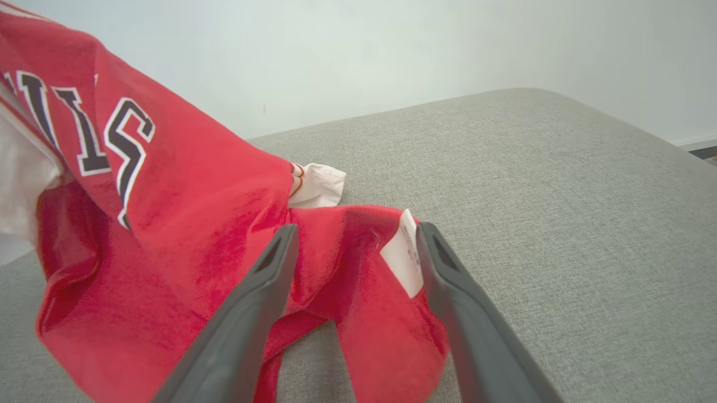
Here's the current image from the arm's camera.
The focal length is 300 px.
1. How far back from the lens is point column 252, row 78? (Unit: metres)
0.572 m
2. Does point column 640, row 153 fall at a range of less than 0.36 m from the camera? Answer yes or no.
Yes
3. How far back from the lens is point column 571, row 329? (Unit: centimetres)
14.2 cm
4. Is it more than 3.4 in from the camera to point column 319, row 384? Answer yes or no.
Yes
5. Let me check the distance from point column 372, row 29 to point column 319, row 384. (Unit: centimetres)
56.5 cm
